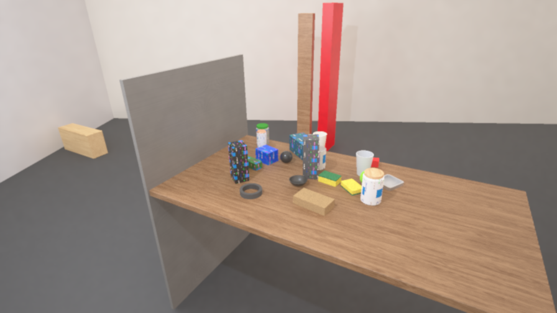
Q: How much more remote from the camera is point [232, 262] than the box at [266, 154]?
A: That's about 0.46 meters.
Q: How much more remote from the camera is the bowl at [298, 180] than point [434, 237]?
A: That's about 0.38 meters.
Q: Is the cup at [363, 161] nearer than 0.7 meters to the camera or not? Yes or no?
A: no
Q: Can you tell how far point [267, 153] is from the camera?
A: 1.65 meters from the camera.
Q: what depth is point [264, 228] at
A: That's 1.20 meters.
Q: How far away does point [251, 172] sit from the point where this was shot?
A: I'd say 1.61 meters.
Q: How do point [253, 140] and point [385, 177] compare, which is closer to the camera?
A: Point [385, 177] is the nearer one.
Q: how far is the bowl at [298, 180] from the box at [266, 154] in real life
A: Just about 0.24 meters.
